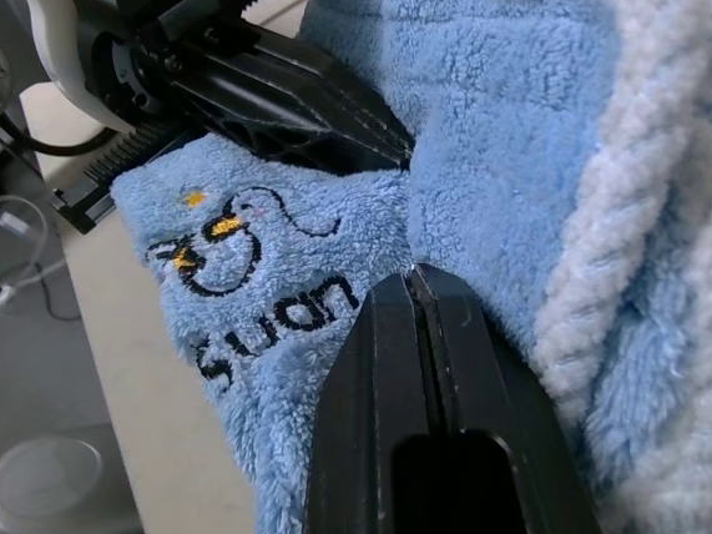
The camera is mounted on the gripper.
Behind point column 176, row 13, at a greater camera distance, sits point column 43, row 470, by 18 cm.
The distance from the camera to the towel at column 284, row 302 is 10 cm.
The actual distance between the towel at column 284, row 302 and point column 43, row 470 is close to 30 cm.
